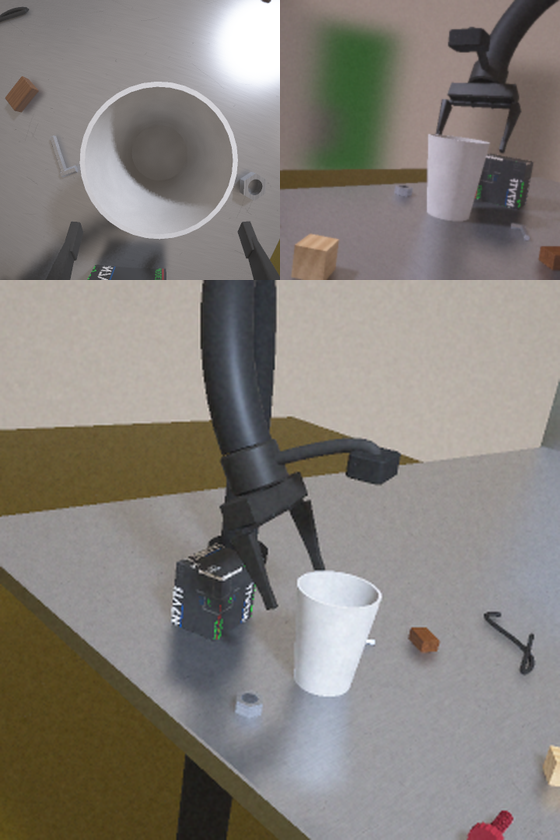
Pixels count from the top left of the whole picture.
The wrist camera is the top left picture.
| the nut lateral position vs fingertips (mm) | 110 right |
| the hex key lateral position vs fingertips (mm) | 104 left |
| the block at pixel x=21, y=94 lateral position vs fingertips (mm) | 153 left |
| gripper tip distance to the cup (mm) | 100 |
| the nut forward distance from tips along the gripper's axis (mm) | 78 |
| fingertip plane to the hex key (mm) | 101 |
